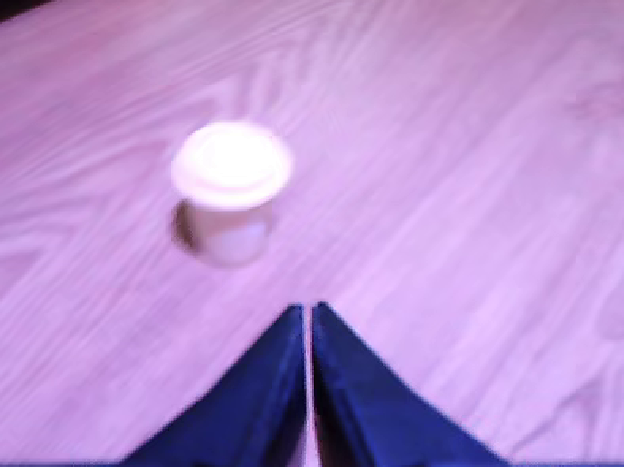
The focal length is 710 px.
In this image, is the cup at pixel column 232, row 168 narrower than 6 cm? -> Yes
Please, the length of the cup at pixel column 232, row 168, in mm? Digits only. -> 47
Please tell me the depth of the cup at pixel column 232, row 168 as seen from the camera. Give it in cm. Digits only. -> 22.4
